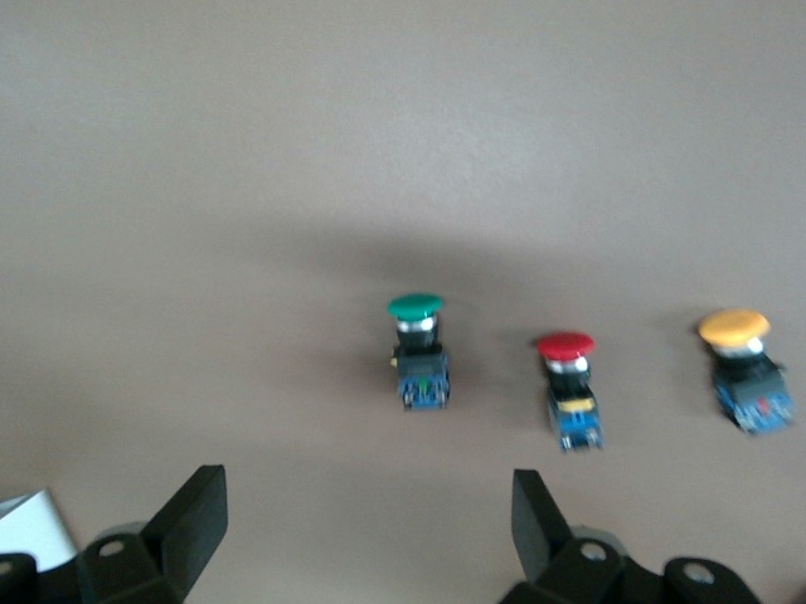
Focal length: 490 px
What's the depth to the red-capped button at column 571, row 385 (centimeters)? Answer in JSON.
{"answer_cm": 33.6}
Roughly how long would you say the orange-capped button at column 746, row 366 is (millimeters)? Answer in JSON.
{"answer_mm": 86}
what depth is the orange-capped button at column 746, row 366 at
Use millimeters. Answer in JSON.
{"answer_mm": 326}
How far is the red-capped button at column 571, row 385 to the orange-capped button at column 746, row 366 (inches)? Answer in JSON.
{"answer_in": 4.6}
